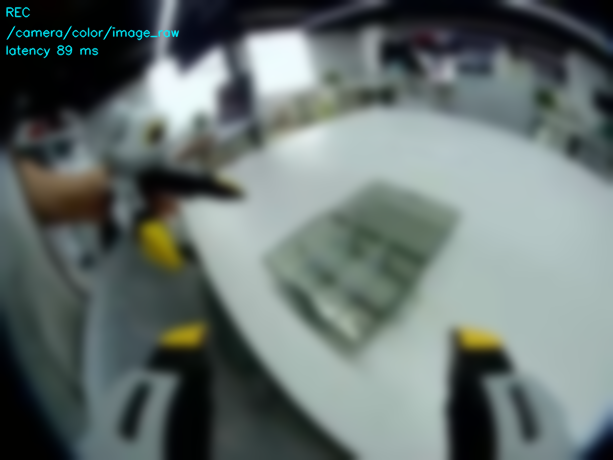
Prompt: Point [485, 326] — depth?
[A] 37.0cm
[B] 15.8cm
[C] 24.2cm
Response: B

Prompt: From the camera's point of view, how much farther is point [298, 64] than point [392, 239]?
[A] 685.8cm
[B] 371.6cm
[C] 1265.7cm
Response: B

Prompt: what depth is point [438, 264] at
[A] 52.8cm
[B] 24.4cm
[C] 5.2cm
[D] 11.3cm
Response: B

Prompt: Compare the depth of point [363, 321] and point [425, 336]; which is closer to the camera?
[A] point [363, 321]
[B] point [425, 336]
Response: B

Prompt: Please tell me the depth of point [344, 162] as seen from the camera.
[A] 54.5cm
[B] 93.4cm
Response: A

